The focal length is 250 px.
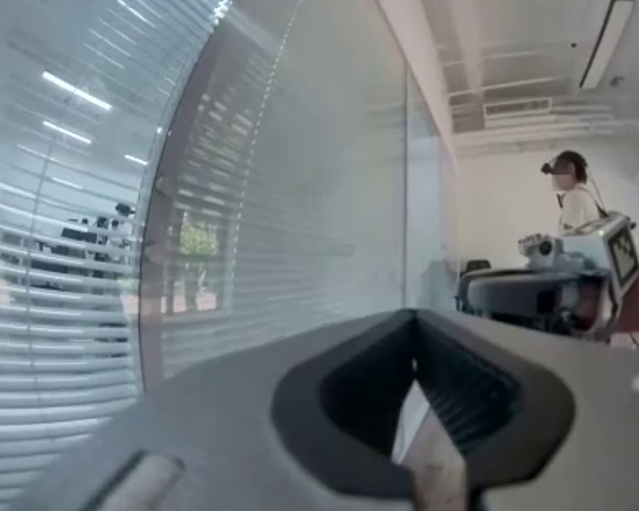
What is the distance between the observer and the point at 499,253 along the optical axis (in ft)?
7.577

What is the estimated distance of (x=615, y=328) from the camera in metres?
0.147

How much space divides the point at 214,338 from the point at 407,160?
1064mm

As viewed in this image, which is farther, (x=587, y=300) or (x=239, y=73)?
(x=239, y=73)

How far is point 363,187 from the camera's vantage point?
770 mm

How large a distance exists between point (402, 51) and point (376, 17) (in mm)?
329

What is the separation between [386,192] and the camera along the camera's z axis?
2.973ft

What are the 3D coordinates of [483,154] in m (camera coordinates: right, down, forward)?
(1.995, -1.206, 2.435)

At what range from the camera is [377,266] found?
0.880 m

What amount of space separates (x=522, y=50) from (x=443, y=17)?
874mm

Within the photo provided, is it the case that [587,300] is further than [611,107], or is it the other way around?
[611,107]

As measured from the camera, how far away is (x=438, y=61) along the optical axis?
5.759 feet

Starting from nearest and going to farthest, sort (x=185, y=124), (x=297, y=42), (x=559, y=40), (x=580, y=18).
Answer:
(x=185, y=124) < (x=297, y=42) < (x=580, y=18) < (x=559, y=40)

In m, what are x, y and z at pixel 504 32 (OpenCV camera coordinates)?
(1.500, -1.903, 1.167)

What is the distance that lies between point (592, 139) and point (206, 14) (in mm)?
3721

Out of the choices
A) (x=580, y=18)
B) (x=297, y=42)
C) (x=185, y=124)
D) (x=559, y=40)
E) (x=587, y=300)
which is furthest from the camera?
(x=559, y=40)

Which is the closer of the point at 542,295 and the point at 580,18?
the point at 542,295

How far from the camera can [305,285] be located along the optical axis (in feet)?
1.964

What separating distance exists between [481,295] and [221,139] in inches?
17.09

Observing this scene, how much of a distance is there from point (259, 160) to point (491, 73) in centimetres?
274.8

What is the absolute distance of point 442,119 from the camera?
72.06 inches

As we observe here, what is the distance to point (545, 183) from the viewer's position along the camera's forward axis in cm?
198.9

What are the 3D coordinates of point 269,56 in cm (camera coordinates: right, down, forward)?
(-13.2, -39.5, 42.6)
